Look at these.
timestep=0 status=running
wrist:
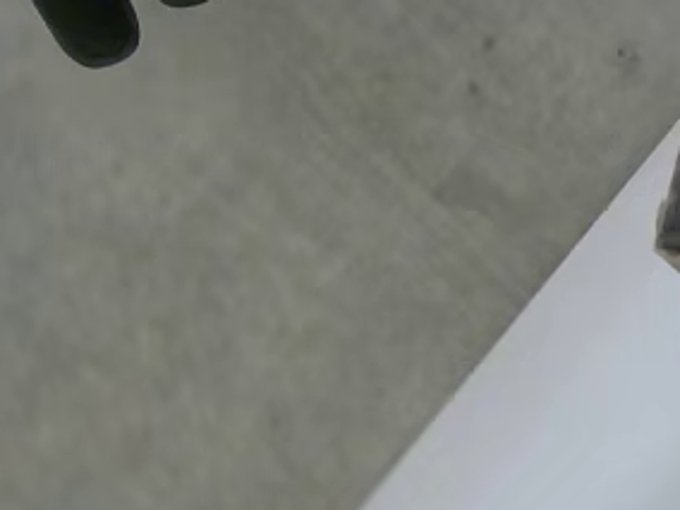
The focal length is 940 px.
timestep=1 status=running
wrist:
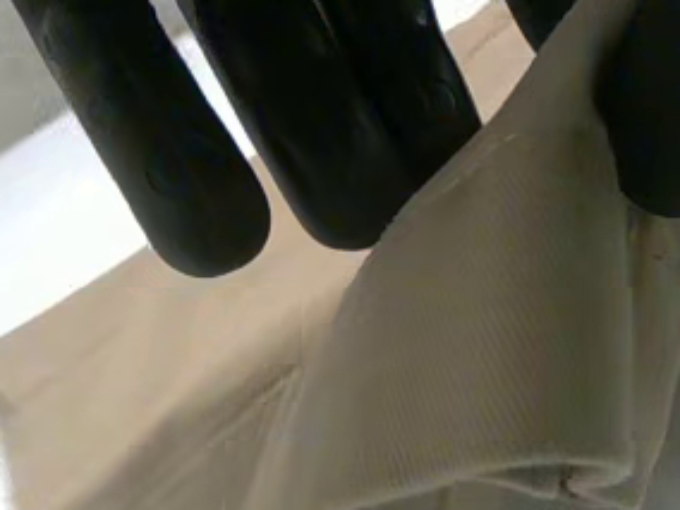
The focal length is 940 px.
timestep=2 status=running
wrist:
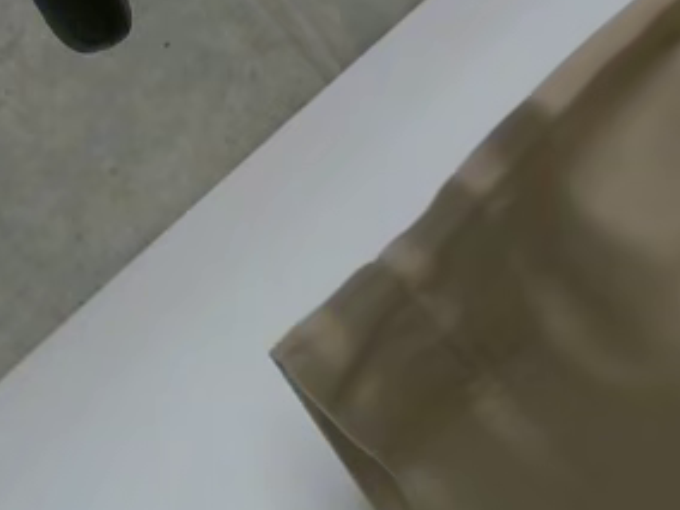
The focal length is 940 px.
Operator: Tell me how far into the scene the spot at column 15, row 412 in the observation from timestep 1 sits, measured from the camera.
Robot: 47.6 centimetres
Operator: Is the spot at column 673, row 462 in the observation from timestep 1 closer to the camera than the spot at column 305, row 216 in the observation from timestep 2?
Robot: yes
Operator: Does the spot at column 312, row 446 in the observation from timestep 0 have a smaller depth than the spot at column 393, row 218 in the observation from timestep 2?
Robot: no
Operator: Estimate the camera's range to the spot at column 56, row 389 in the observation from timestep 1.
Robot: 47.5 centimetres
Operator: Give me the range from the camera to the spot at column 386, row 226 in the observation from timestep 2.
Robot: 40.7 centimetres
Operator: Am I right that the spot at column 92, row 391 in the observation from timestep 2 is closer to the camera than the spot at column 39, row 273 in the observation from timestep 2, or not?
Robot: yes
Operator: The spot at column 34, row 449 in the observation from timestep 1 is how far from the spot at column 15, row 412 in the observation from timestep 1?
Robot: 4.3 centimetres
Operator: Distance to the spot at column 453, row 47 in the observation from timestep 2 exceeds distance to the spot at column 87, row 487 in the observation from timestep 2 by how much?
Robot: 14.4 centimetres
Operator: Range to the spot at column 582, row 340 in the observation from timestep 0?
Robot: 62.3 centimetres
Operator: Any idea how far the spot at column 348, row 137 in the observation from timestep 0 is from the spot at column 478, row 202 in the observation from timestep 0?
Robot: 11.9 centimetres
